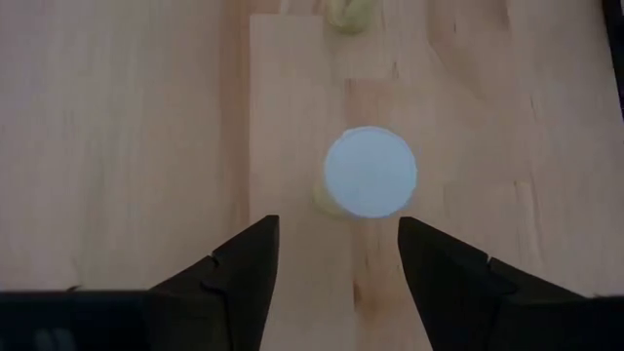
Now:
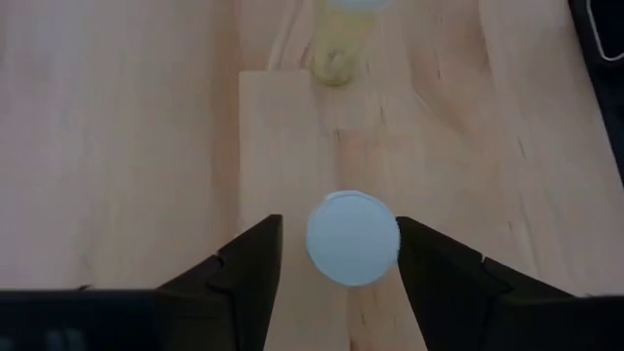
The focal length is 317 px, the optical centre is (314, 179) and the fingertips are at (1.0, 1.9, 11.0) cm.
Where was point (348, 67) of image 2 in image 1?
[364, 14]
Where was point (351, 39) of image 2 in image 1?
out of view
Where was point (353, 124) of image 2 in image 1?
[365, 75]
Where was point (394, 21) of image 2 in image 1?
out of view
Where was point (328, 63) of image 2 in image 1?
[342, 8]
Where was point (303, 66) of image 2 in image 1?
[316, 10]
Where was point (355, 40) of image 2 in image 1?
out of view
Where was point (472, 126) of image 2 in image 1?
[485, 82]
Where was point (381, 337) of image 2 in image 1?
[383, 282]
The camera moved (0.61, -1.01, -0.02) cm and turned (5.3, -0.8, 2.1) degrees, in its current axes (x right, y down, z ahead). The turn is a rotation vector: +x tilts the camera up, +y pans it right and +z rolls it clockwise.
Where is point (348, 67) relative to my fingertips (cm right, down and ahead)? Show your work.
Match in image 1: (364, 14)
Lens distortion: small, but there's too little parallax to triangulate reliably
Depth ≈ 15.4 cm
Right of the camera = (x - centre x) * depth / focal length = (348 - 314) * 15.4 / 317 = 1.7 cm
Down from the camera = (y - centre y) * depth / focal length = (67 - 179) * 15.4 / 317 = -5.4 cm
From the fingertips = (right, down, depth) - fingertips = (1.7, -5.4, 15.4) - (1.0, 1.9, 11.0) = (0.7, -7.3, 4.4) cm
Between the fingers? no
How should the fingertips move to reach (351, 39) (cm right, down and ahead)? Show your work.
Match in image 1: out of view, so can't triangulate
Depth ≈ 12.7 cm
Right of the camera = (x - centre x) * depth / focal length = (351 - 314) * 12.7 / 317 = 1.5 cm
Down from the camera = (y - centre y) * depth / focal length = (39 - 179) * 12.7 / 317 = -5.6 cm
From the fingertips = (right, down, depth) - fingertips = (1.5, -5.6, 12.7) - (1.0, 1.9, 11.0) = (0.5, -7.5, 1.7) cm
Between the fingers? no
